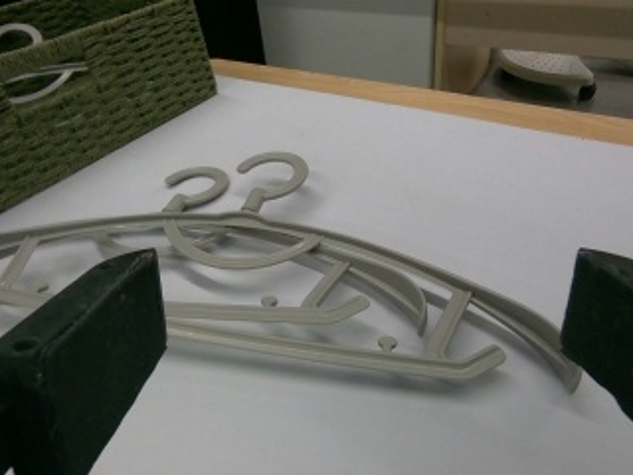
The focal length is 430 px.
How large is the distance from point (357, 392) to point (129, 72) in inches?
16.44

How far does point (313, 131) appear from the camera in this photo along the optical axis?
0.45 meters

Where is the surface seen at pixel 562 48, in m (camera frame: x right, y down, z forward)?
(0.730, -0.559, 1.250)

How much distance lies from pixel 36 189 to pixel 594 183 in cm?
50.0

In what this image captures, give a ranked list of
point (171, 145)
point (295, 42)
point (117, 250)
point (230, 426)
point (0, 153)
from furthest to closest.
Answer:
point (295, 42) > point (171, 145) > point (0, 153) > point (117, 250) > point (230, 426)

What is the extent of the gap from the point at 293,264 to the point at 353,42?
4.859 ft

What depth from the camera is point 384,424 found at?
213 millimetres

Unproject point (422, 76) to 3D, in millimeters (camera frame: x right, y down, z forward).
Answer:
(377, -573, 1517)

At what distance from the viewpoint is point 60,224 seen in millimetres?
348

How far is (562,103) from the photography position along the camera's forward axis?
5.412 ft

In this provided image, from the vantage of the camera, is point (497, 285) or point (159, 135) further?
point (159, 135)

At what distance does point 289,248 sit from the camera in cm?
28.9

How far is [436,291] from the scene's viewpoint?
272 mm

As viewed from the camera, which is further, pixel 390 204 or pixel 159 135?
pixel 159 135

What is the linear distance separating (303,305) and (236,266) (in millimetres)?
58

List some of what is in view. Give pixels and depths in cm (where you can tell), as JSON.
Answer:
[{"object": "hangers", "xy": [301, 246]}, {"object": "basket", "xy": [24, 127], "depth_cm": 40.0}]

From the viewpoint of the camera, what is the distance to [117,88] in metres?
0.46

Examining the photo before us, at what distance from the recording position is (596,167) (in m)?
0.35
